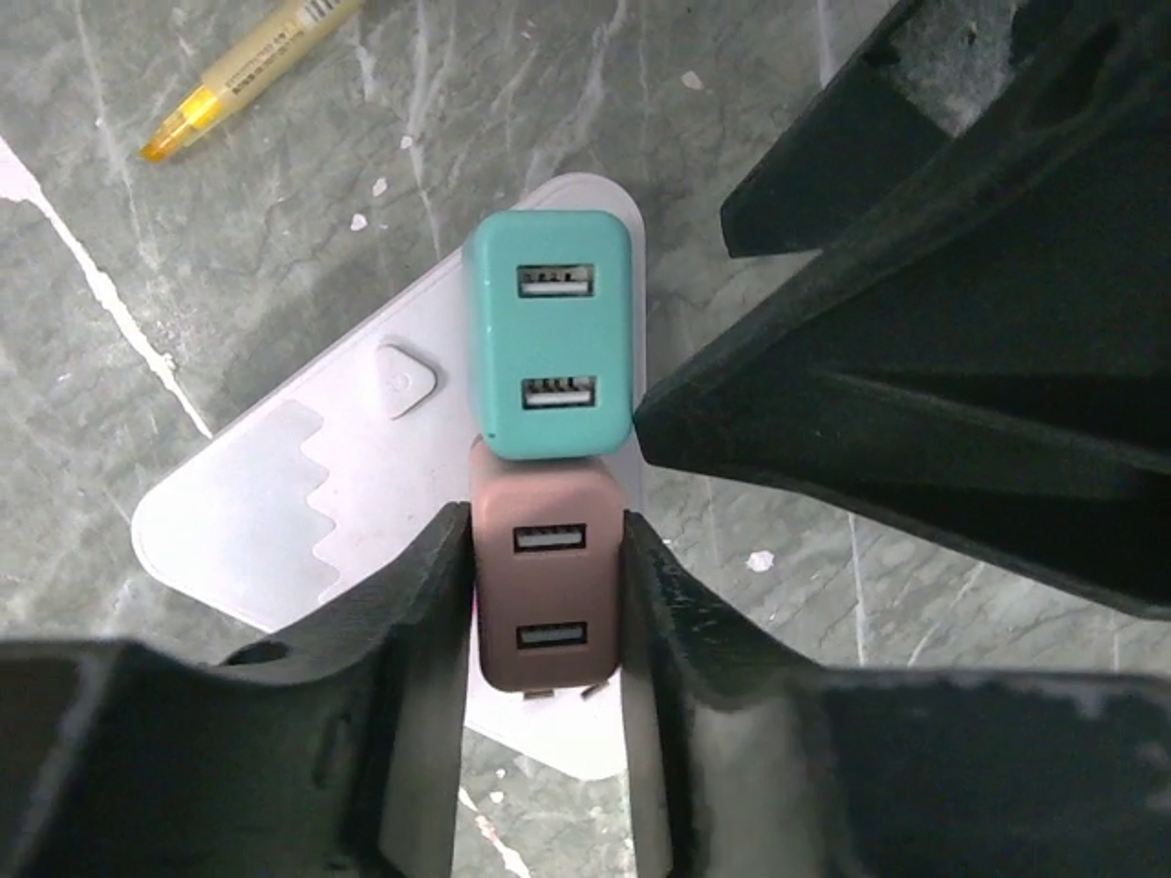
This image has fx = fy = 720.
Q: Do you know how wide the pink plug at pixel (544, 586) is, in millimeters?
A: 24 millimeters.
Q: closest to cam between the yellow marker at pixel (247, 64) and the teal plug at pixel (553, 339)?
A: The teal plug.
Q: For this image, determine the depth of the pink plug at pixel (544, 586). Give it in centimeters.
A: 12.3 centimeters.
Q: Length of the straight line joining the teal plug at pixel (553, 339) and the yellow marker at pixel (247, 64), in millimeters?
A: 120 millimeters.
